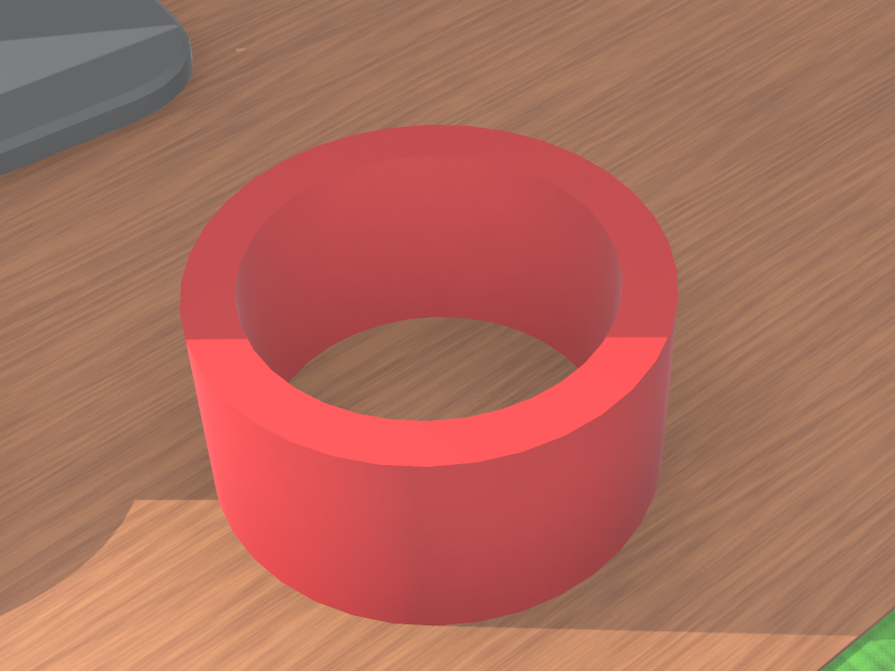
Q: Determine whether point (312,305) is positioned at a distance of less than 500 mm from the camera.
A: Yes.
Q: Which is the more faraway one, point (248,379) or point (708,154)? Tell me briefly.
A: Point (708,154) is deeper.
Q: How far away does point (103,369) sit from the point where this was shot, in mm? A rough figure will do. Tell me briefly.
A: I'd estimate 368 mm.
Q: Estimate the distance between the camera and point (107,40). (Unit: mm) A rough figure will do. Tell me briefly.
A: Looks like 444 mm.
